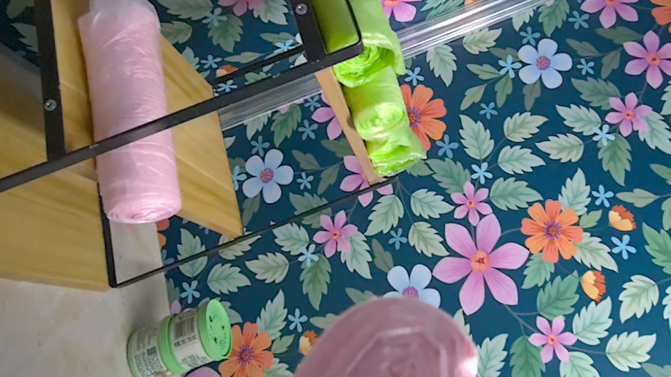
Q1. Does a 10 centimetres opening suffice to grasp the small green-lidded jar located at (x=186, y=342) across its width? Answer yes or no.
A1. yes

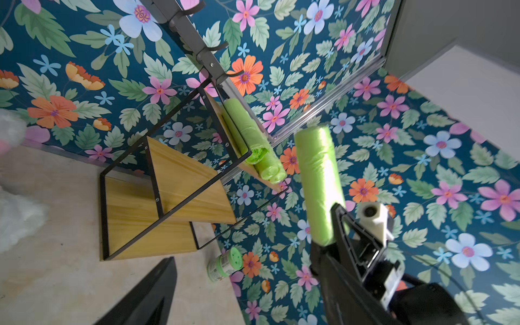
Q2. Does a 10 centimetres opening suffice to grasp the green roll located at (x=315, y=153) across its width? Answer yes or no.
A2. yes

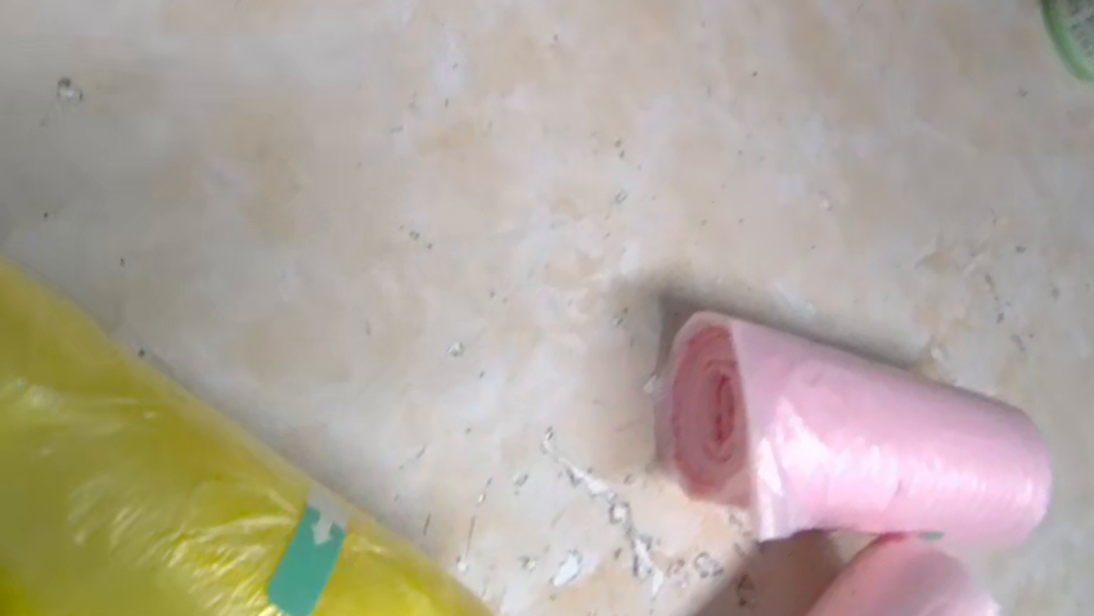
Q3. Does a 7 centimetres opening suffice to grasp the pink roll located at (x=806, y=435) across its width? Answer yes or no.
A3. yes

